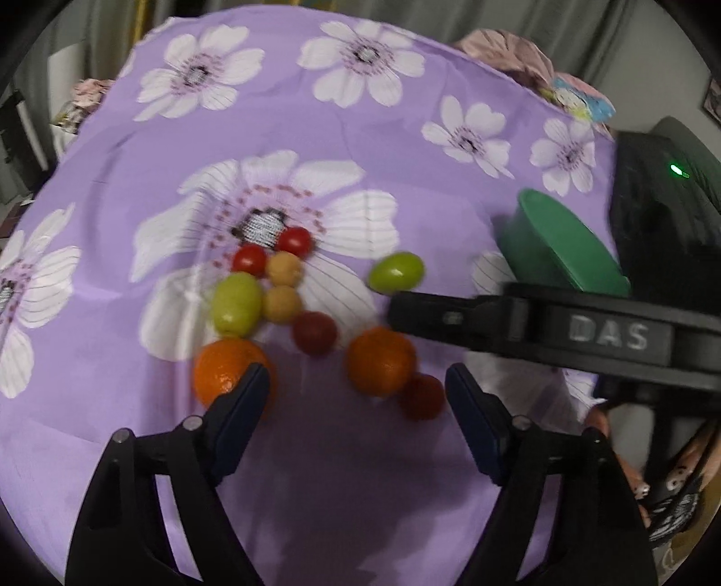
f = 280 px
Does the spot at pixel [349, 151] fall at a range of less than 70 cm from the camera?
yes
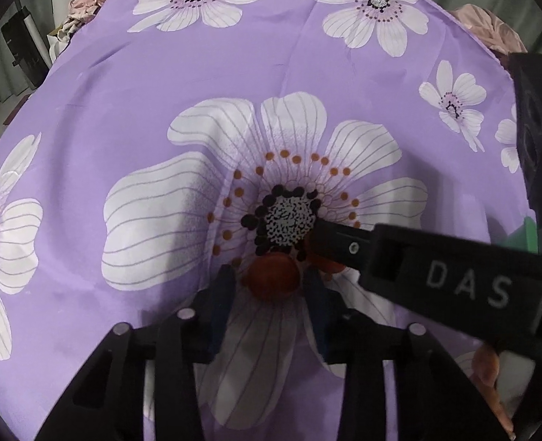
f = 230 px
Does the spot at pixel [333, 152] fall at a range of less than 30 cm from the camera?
yes
